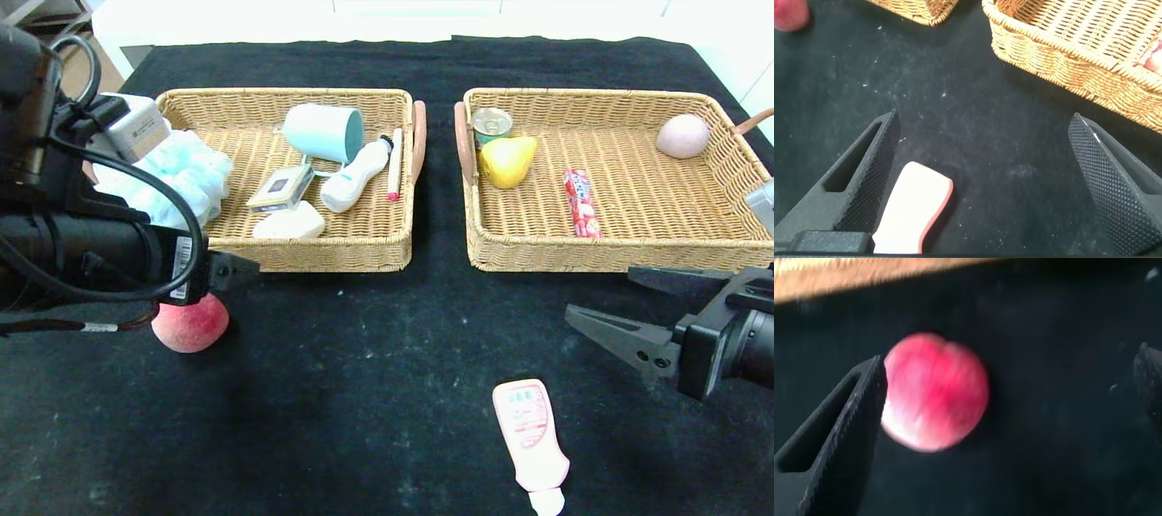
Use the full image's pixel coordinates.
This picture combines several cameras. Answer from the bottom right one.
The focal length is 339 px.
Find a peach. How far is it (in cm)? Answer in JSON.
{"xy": [934, 391], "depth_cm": 17.7}
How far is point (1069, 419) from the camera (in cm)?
24.3
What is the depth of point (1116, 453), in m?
0.244
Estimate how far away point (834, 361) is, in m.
0.244
